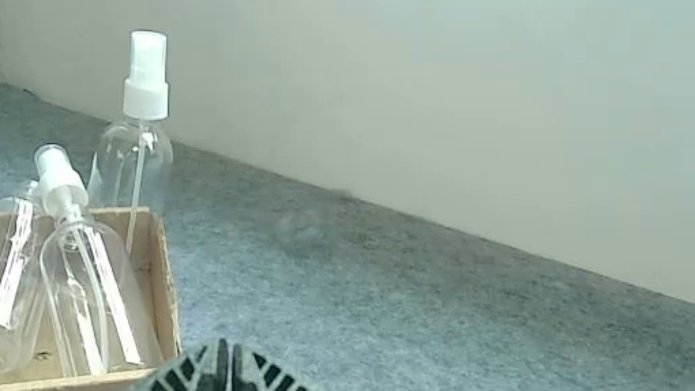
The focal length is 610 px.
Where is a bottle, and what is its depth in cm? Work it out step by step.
Pixel: (102, 326)
Edge pixels: (41, 268), (125, 250)
Size in pixels = √((125 − 41)² + (268 − 250)²) = 86 px
True size ≈ 4.2 cm
Distance from the camera = focal length × true size ÷ size in pixels = 610 × 4.2 ÷ 86 = 29.8 cm
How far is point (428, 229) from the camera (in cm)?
45.5
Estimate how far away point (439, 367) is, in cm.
31.9
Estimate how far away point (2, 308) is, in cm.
28.3
